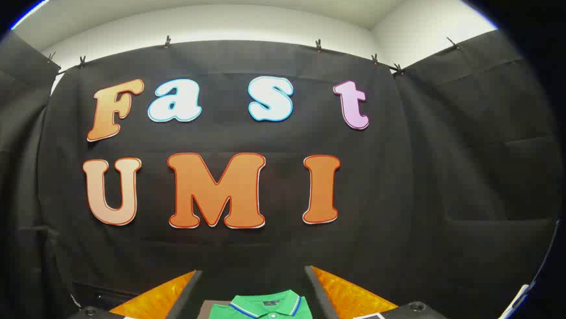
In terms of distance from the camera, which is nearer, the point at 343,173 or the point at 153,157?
the point at 153,157

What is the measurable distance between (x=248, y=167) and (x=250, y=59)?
23.86 inches

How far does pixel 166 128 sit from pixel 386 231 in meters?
1.15

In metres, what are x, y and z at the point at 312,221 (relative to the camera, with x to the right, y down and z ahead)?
(0.125, 0.286, 0.821)

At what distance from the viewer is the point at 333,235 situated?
2.738 feet

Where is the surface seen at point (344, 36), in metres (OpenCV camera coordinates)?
(0.492, -1.052, 1.243)

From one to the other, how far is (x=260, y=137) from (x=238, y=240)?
471 millimetres

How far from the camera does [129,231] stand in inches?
24.39

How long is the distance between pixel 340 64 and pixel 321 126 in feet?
1.66

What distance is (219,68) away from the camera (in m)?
0.85

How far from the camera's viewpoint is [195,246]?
68.7 cm

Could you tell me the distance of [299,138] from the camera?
87.3 cm

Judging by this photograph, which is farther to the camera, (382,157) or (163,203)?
(382,157)

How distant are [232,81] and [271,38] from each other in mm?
502

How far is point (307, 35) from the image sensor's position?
1135 mm

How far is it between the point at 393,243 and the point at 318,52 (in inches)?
48.83

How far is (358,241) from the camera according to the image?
0.86m

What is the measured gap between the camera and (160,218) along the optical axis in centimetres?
66.6

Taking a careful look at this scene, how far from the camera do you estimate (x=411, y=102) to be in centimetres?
105.5

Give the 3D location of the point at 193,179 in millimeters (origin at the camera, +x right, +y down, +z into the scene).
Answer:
(-332, 79, 726)

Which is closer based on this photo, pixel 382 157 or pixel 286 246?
pixel 286 246
